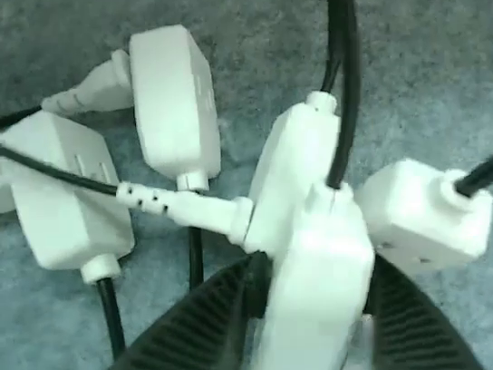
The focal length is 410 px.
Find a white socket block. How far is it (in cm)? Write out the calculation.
Pixel: (176, 115)
Endpoints: (164, 27), (185, 188)
Span in pixels = sqrt((185 - 164)^2 + (188 - 27)^2) = 162 px
Actual span ≈ 6.6 cm
Depth = focal length * actual span / span in pixels = 410 * 6.6 / 162 = 16.7 cm
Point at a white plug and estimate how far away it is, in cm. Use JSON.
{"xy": [77, 228], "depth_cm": 15.2}
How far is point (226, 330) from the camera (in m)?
0.098
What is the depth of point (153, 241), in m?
0.184
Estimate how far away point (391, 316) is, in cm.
10.1
